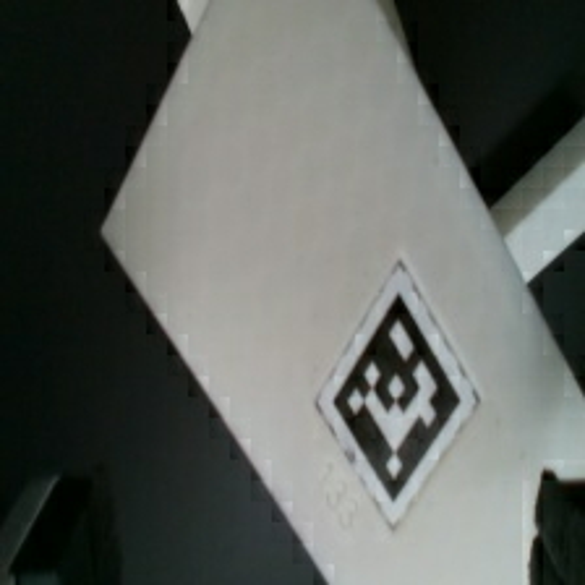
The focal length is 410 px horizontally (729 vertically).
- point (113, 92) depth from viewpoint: 24.4 cm
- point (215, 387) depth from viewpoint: 9.0 cm
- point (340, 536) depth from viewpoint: 9.5 cm
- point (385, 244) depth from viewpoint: 8.5 cm
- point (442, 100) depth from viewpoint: 24.1 cm
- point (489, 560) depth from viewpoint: 9.5 cm
